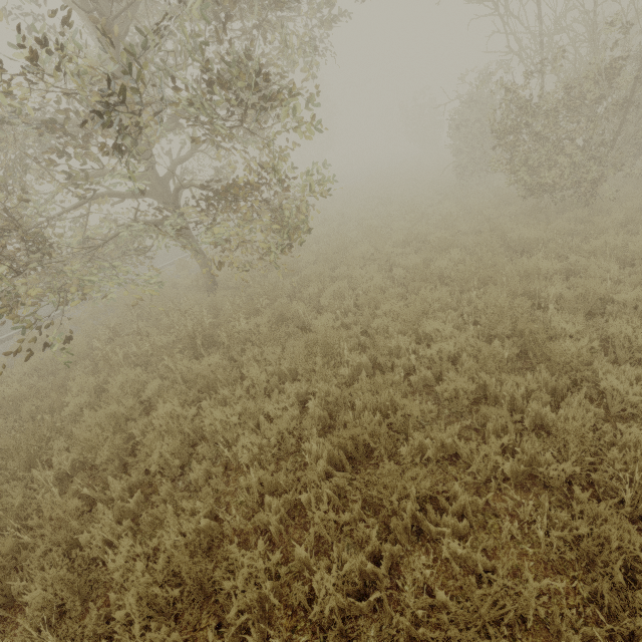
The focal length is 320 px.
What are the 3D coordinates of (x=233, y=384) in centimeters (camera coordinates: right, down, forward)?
(-158, 114, 577)

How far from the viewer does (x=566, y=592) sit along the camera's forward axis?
98.5 inches

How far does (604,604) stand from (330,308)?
18.2 ft

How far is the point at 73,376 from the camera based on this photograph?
7.02 meters

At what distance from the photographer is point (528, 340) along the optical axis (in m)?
4.64

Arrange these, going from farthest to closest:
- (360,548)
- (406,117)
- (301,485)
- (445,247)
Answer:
1. (406,117)
2. (445,247)
3. (301,485)
4. (360,548)

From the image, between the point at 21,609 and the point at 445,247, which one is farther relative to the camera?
the point at 445,247

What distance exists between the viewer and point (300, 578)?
298 centimetres

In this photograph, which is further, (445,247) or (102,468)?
(445,247)

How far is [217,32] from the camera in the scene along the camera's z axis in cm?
452

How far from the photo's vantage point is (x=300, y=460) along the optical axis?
412cm

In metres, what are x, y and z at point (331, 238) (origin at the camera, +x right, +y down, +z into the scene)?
(0.39, -3.06, 11.85)

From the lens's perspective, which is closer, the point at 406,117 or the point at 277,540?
the point at 277,540

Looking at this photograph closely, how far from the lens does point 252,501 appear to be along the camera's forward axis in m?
3.67

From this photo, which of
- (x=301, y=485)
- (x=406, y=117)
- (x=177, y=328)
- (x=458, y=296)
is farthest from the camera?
(x=406, y=117)

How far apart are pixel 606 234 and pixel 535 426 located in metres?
5.60

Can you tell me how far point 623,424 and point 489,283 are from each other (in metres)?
3.26

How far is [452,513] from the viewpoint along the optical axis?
3.06 meters

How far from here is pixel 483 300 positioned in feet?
18.5

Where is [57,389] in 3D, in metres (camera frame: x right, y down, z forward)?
(-5.47, 1.43, 6.66)

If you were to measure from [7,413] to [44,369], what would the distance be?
159 centimetres

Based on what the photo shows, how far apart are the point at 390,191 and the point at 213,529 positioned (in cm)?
1891
